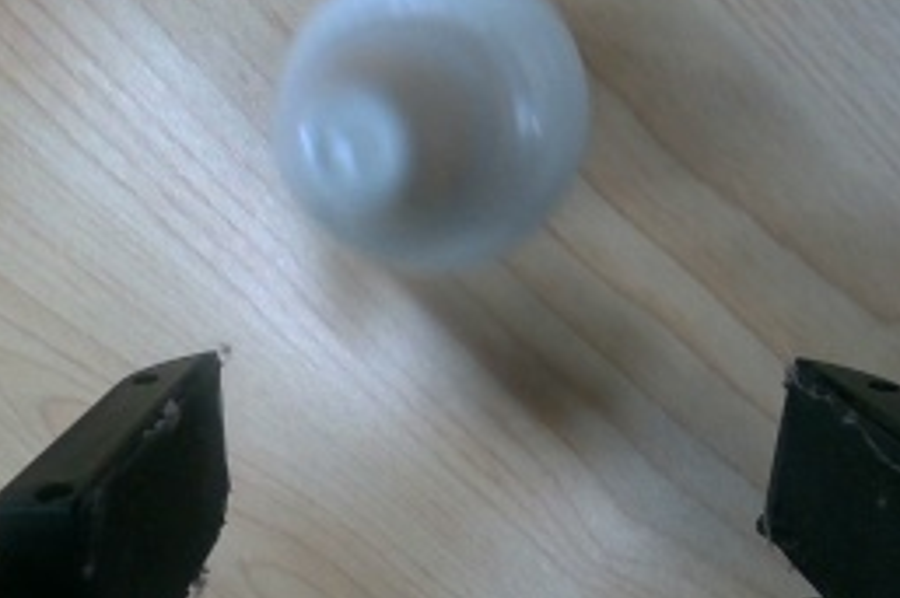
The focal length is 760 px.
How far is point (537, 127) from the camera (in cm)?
12.0
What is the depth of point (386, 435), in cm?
14.2
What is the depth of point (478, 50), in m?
0.12
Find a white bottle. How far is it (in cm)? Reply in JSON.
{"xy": [432, 120], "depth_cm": 12.1}
